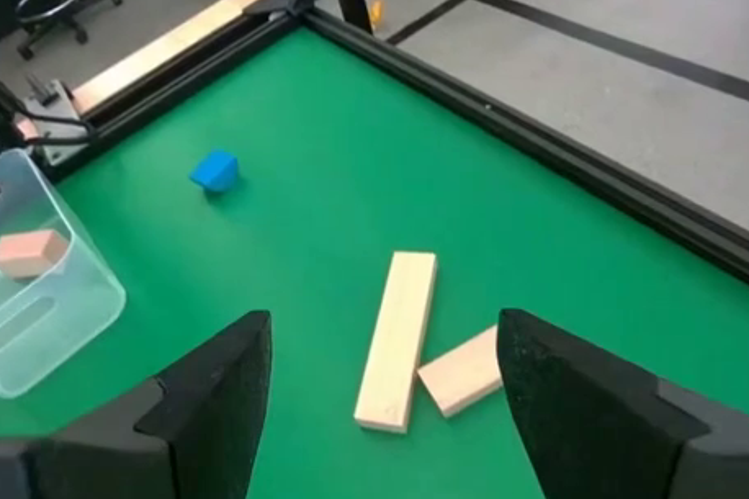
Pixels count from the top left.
Counting sideways only, which of the long tan block at (398, 337) or the blue block at (215, 170) sits farther from the right side of the frame?
A: the blue block
B: the long tan block
A: the blue block
If a hook dragged the blue block at (215, 170) horizontally until it reached the nearer side edge of the picture, would it move right or left?
A: left
B: right
A: left
Reading the image line by line, starting at the top like a page of text, which of the long tan block at (398, 337) or the blue block at (215, 170) comes later?
A: the blue block
B: the long tan block
B: the long tan block
